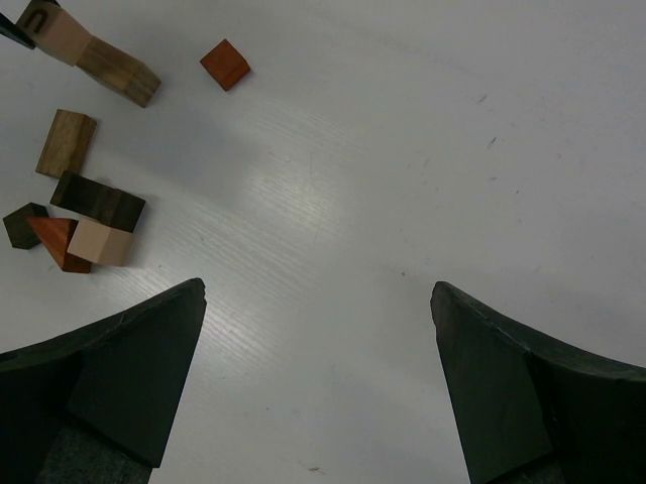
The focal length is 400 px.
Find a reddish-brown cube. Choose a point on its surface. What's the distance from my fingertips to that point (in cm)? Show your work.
Where the fingertips would meet: at (316, 289), depth ≈ 14.9 cm
Reddish-brown cube: at (225, 65), depth ≈ 32.9 cm
Forward = object depth − fingertip depth = 32.9 − 14.9 = 18.0 cm
Right of the fingertips ≈ -8.3 cm
Down from the fingertips ≈ -16.4 cm
Total distance = √(forward² + right² + down²) = √(18.0² + (-8.3)² + (-16.4)²) = 25.7 cm
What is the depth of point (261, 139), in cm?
32.9
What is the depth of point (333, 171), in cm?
31.7
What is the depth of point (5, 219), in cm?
33.4
